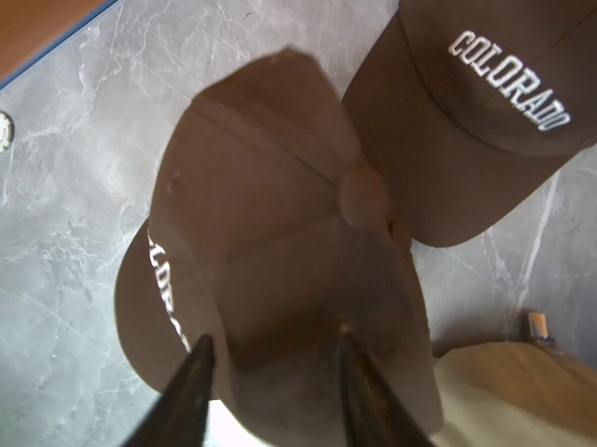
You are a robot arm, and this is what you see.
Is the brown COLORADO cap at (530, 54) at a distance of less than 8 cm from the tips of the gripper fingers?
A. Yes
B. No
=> B
